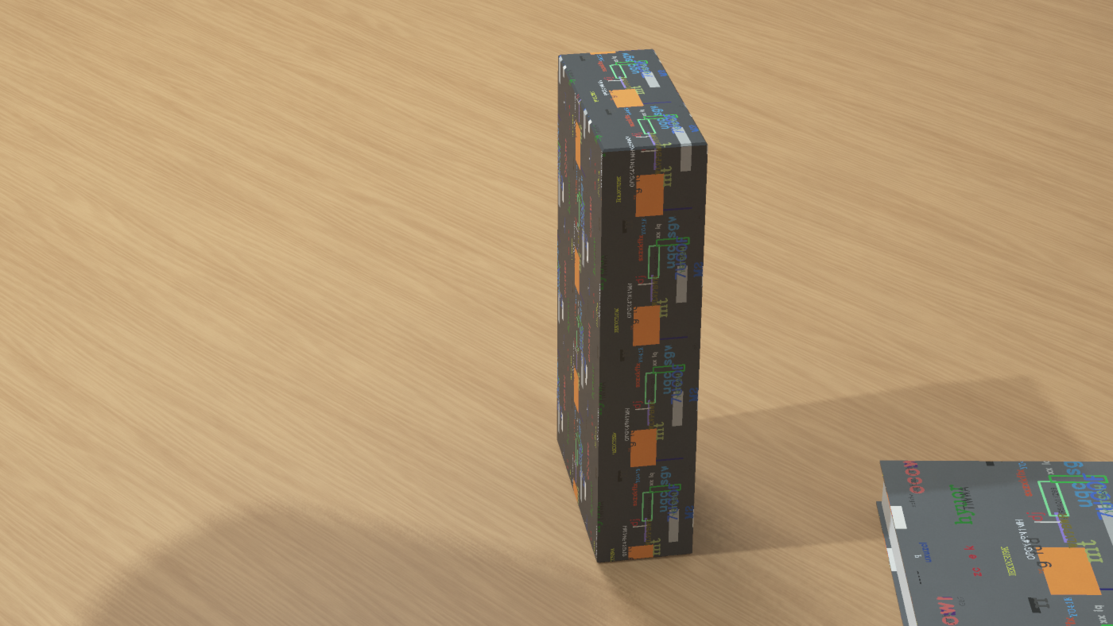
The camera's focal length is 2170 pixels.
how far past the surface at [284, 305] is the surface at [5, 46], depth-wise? approximately 28.8 centimetres
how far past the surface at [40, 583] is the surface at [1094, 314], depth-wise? approximately 19.0 centimetres
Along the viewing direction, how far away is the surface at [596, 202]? approximately 76.9 centimetres
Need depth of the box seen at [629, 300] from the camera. approximately 77.9 centimetres
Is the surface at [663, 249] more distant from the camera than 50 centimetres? yes
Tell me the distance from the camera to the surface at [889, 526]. approximately 84.7 centimetres
